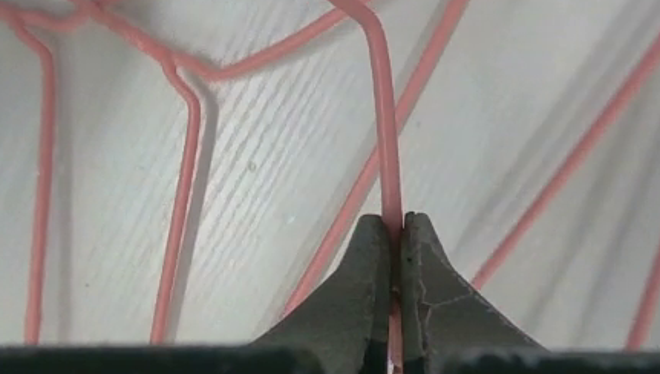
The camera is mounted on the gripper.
Point (616, 177) has a depth from the camera of 21.5 cm.
The distance between the lens and point (325, 288) is 10.1 cm.
The range from the camera to point (411, 80) is 22.3 cm.
Of the pair point (653, 186) and point (42, 206), the one farther out is point (42, 206).
The z-distance from the camera to point (173, 183) is 24.3 cm.
The distance between the lens and point (310, 167) is 23.4 cm.
The Euclidean distance from point (325, 288) to point (411, 80) measures 13.6 cm.
